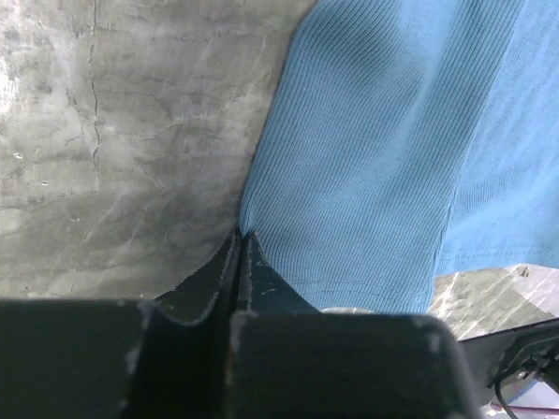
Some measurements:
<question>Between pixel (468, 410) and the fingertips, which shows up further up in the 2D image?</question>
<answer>the fingertips</answer>
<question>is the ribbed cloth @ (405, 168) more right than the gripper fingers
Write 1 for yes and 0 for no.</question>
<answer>1</answer>
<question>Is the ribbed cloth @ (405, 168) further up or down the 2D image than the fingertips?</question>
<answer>up</answer>
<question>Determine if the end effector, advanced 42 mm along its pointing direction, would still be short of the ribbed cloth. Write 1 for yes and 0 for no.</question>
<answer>0</answer>
